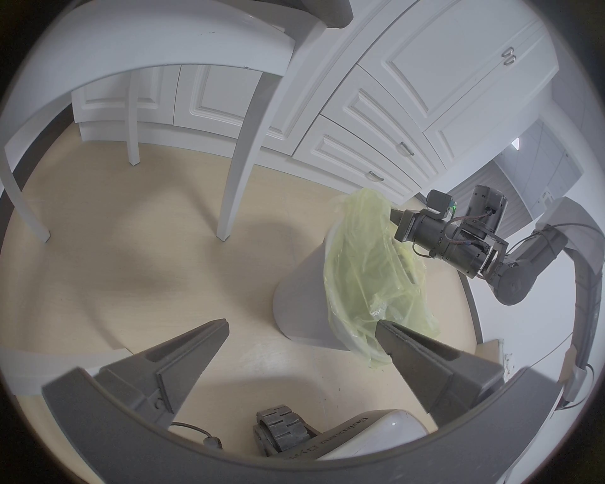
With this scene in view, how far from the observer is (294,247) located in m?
0.48

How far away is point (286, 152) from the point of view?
526mm

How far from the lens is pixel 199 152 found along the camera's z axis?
45.2cm

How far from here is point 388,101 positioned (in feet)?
1.24

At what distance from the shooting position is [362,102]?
0.38 meters

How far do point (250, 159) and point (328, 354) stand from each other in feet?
1.49

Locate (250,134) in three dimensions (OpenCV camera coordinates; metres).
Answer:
(-0.063, -0.131, 0.171)

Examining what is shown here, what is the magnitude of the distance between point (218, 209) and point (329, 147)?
1.408 ft

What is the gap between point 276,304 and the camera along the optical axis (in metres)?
0.34

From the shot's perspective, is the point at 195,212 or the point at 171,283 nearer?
the point at 171,283

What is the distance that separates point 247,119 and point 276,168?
45.8cm

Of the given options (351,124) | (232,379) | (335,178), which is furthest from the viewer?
(335,178)

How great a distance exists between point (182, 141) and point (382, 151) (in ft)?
2.38

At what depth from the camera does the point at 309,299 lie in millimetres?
226

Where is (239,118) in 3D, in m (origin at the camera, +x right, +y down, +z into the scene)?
(-0.182, -0.361, 0.387)

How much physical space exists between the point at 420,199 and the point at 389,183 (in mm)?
1724

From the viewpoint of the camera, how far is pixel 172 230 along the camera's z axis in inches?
12.41

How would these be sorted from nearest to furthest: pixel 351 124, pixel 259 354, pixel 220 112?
pixel 259 354
pixel 220 112
pixel 351 124

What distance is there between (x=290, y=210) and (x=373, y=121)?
0.42 meters

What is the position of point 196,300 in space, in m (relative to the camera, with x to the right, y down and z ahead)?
(-0.212, 0.117, 0.282)

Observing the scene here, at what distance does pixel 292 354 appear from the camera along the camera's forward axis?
1.068ft

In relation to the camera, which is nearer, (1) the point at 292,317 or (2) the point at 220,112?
(1) the point at 292,317
